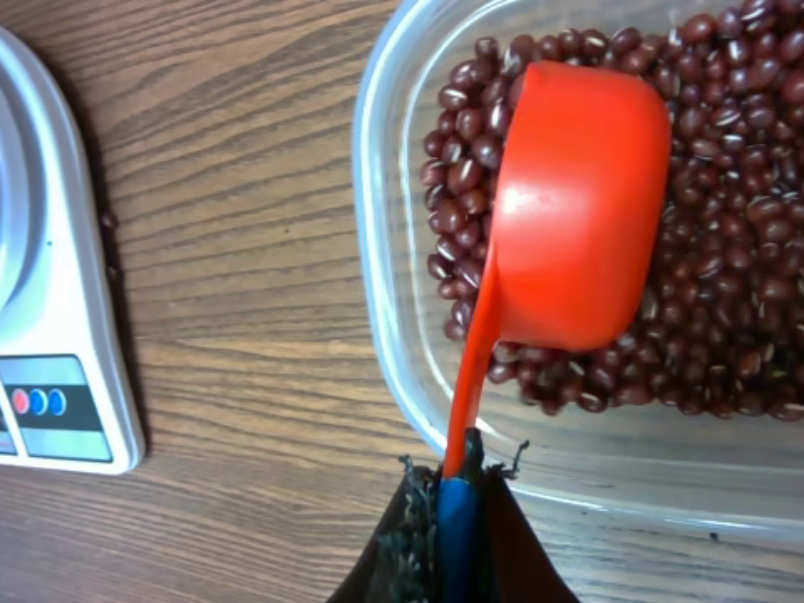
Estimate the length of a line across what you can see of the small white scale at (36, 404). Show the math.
Real span ~ 19.4 cm
Opposite edges: (41, 66), (41, 466)
Span in the image = 466 - 66 = 400 px
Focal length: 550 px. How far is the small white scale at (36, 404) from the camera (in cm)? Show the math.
Depth = focal length * real span / span in the image = 550 * 19.4 / 400 = 26.7 cm
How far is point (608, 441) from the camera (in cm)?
18.2
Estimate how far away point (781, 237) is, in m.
0.11
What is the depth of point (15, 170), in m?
0.22
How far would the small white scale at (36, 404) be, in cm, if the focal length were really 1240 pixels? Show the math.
Depth = focal length * real span / span in the image = 1240 * 19.4 / 400 = 60.1 cm
